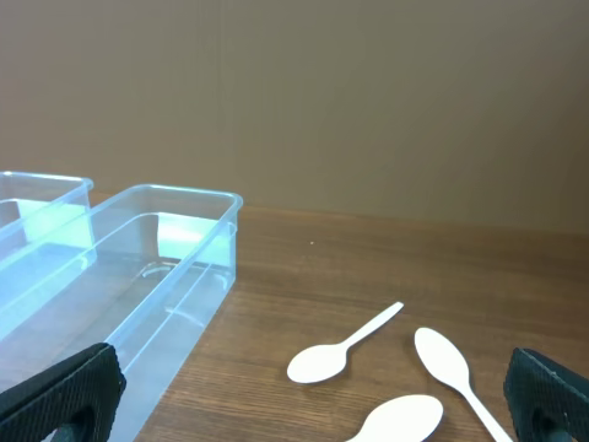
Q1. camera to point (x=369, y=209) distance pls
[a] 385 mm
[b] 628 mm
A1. b

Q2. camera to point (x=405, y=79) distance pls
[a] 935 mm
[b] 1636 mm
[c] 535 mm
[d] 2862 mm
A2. c

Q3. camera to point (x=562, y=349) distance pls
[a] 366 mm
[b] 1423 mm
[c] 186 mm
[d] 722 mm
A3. a

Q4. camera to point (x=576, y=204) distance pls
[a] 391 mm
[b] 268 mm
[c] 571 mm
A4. c

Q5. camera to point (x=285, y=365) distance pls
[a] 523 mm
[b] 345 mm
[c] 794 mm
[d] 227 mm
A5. b

